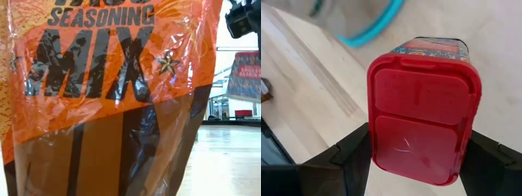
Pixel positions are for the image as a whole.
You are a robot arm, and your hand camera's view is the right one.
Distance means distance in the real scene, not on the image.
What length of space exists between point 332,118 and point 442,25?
0.207 m

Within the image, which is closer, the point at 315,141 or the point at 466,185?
the point at 466,185

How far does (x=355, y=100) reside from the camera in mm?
256

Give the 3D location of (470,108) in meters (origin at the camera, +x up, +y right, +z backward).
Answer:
(-0.004, 0.032, -0.070)

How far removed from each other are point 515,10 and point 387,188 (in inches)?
10.55

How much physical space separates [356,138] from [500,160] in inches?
2.26

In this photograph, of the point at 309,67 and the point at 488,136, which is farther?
the point at 309,67

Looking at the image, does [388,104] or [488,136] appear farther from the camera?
[488,136]

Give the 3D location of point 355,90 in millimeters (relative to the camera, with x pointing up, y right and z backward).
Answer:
(11, -51, -254)

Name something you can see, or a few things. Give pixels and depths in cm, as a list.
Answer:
- red lid (423, 128): 8.0 cm

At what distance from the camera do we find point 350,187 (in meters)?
0.065

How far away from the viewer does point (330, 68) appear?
0.265 metres

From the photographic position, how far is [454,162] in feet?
0.269

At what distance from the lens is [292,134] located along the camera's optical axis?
0.320m

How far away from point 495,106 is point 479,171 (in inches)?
5.56

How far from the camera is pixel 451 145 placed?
7.9 cm

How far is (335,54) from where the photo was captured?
25.7 cm

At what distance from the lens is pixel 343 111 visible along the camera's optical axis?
0.879ft
